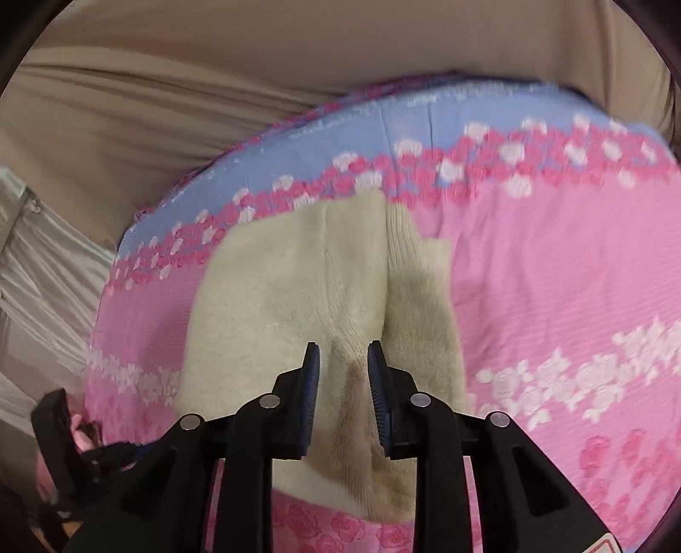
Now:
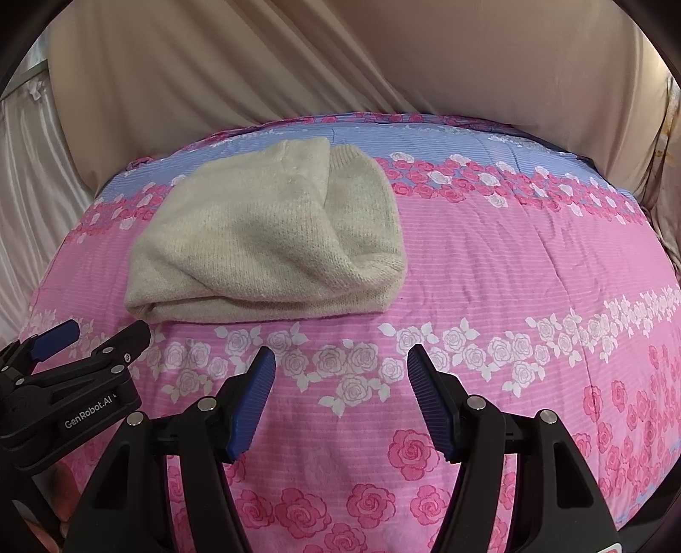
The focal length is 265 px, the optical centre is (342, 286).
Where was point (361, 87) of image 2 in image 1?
[260, 103]
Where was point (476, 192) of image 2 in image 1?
[338, 209]
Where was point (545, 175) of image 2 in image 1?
[476, 138]
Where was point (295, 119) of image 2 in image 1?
[229, 148]
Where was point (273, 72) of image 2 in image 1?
[187, 123]
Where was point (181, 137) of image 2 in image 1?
[158, 187]
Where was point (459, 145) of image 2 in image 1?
[355, 135]
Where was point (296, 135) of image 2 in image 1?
[218, 177]
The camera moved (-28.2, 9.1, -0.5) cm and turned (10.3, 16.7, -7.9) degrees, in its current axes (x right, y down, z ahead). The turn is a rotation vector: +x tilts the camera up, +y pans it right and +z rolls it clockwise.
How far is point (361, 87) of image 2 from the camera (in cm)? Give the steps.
Same point in image 1: (260, 103)
Lens distortion: too large to triangulate
Depth ≈ 43.1 cm
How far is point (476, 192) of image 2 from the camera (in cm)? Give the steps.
Same point in image 1: (338, 209)
Lens distortion: too large to triangulate
Depth ≈ 32.7 cm
